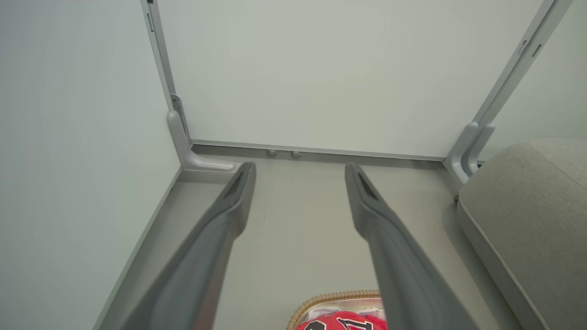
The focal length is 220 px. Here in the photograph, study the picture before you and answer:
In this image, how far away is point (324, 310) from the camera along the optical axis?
384 mm

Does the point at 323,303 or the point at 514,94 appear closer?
the point at 323,303

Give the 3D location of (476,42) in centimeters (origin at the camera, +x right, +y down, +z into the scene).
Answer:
(50.5, -36.0, 58.7)

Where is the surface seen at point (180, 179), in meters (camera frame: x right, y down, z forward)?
(-0.398, 0.023, 0.782)

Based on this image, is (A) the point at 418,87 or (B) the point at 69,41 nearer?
(B) the point at 69,41

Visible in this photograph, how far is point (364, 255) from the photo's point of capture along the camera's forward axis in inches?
24.18

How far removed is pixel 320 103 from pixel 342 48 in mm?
168

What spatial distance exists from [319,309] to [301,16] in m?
0.659

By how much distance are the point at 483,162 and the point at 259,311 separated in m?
0.975

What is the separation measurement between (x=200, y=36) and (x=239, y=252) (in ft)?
1.937

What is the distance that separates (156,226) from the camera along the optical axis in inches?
24.81

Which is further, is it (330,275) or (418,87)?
(418,87)

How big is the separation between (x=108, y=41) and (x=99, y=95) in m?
0.096

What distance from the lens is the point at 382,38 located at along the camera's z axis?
0.588 m

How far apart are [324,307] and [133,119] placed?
1.707 feet

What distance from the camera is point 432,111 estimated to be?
72.8 centimetres

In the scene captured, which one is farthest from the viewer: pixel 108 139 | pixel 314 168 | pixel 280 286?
pixel 314 168

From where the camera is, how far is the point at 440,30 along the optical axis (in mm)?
572

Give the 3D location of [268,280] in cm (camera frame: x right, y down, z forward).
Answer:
(-6.1, 26.4, 54.4)

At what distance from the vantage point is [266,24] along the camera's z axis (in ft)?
1.871

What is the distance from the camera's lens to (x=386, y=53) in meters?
0.615

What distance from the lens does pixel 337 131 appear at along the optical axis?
785mm

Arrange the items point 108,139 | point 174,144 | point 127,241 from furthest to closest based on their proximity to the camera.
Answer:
1. point 174,144
2. point 127,241
3. point 108,139
